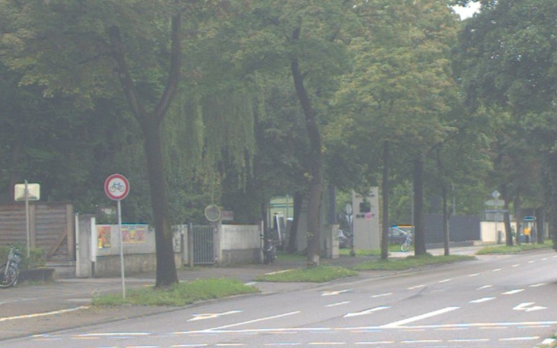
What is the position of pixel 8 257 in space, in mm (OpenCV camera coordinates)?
(-7225, 2228, 60462)

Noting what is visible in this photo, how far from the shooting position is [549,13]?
60.8m

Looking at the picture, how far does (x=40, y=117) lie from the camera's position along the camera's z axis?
6974cm

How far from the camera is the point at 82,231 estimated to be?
69689 millimetres

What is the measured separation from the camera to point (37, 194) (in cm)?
6440

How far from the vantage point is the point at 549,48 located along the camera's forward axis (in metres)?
60.1

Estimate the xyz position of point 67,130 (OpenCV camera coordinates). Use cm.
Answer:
(-659, -135, 7068)

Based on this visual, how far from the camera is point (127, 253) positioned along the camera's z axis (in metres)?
71.5

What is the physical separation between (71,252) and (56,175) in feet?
21.6

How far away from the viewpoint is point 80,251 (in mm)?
69816

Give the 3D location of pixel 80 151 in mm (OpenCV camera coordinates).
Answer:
(-6172, -692, 70731)

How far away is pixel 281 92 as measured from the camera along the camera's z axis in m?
78.8

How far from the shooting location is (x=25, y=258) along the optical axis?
62.2 m

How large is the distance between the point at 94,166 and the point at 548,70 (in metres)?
16.6

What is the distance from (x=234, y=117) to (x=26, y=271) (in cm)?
1846
